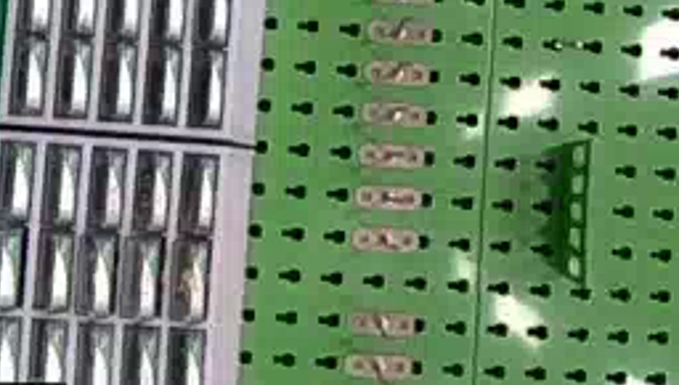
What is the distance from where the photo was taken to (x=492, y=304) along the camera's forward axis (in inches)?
27.14

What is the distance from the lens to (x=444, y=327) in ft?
2.27

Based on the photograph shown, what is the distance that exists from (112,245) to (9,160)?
4.98 inches

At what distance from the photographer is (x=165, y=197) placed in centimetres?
53.1

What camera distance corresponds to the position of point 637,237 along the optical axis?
26.94 inches

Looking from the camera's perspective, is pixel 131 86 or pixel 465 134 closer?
pixel 131 86

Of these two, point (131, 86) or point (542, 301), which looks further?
point (542, 301)

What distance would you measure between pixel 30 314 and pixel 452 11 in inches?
21.65

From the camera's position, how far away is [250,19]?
59.2 cm

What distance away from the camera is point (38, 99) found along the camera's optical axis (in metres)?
0.54

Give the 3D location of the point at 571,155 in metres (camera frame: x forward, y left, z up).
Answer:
(0.651, -0.269, 0.043)

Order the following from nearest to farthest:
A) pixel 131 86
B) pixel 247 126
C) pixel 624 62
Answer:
pixel 131 86 < pixel 247 126 < pixel 624 62

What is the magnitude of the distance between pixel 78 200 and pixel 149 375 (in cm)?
17.2

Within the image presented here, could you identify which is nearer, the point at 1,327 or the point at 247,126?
the point at 1,327

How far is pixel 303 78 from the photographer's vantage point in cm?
68.3

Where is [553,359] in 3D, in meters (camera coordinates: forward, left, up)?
(0.691, -0.257, -0.200)

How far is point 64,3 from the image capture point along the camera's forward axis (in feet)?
1.75

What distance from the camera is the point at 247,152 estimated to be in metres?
0.65

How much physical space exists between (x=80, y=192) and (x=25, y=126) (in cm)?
8.6

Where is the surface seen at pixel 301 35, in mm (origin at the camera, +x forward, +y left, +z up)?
(682, 46, 190)

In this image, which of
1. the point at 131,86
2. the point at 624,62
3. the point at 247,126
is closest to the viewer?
the point at 131,86

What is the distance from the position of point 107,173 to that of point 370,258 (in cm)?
30.9

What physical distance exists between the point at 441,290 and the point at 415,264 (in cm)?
4.5
